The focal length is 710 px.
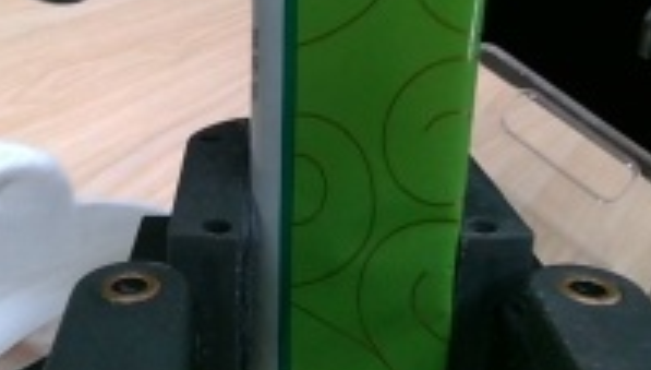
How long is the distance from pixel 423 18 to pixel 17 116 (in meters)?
0.352

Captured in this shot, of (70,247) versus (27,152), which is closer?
(27,152)

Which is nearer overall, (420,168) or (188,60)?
(420,168)

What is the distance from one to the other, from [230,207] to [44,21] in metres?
0.403

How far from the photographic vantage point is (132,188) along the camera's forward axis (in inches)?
14.58

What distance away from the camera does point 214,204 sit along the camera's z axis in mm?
87

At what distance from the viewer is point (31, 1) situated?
0.446m

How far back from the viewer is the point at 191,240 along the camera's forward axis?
3.16 inches

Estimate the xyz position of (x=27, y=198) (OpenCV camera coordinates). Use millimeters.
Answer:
(-91, 4, 211)

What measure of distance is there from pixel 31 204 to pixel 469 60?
17.5 centimetres

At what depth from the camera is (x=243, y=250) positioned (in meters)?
0.083

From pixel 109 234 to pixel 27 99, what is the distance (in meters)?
0.192

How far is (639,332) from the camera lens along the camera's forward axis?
0.072m

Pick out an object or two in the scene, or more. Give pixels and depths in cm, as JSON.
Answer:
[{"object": "packet", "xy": [377, 185], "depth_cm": 7.7}]

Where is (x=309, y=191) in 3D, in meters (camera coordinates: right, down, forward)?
(-0.002, 0.001, 0.077)

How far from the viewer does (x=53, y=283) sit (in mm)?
238

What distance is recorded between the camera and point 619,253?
1.549ft
